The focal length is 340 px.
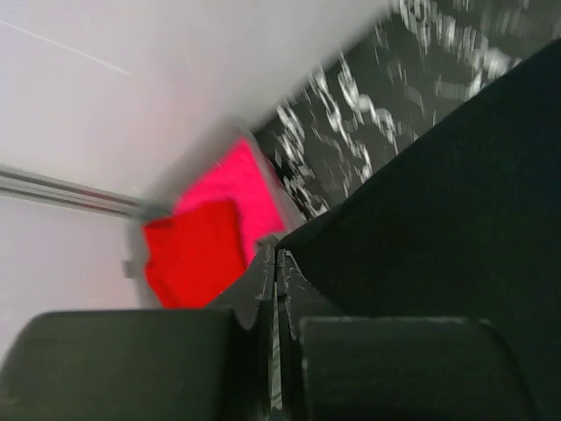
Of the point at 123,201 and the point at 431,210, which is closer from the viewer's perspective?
the point at 431,210

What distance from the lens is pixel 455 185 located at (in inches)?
10.09

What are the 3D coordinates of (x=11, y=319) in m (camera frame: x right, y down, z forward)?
(-0.319, 0.125, 0.399)

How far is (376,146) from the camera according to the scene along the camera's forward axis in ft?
1.516

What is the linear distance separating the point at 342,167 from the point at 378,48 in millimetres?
182

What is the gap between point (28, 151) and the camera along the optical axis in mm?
462

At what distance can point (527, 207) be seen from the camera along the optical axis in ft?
0.799

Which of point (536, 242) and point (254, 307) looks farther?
point (536, 242)

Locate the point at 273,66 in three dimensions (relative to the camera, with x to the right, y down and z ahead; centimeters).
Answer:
(-1.2, -22.1, 51.0)

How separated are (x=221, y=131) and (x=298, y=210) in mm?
169

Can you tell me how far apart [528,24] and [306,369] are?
506 millimetres

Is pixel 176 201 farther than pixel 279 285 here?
Yes

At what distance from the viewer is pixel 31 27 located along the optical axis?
349mm

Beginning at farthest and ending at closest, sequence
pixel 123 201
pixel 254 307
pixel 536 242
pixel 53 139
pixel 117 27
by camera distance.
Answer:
pixel 123 201
pixel 53 139
pixel 117 27
pixel 536 242
pixel 254 307

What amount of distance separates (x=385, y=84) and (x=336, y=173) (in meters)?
0.139

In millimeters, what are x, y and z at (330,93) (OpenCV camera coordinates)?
(74, -185, 524)

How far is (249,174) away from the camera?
0.517 meters

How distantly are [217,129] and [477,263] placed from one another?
0.397m

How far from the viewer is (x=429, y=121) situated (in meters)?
0.429

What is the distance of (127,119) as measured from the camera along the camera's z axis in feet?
1.595

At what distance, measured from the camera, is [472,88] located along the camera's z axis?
0.407 metres

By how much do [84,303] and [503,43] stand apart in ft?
2.087

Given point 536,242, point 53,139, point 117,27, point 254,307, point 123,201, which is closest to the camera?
point 254,307
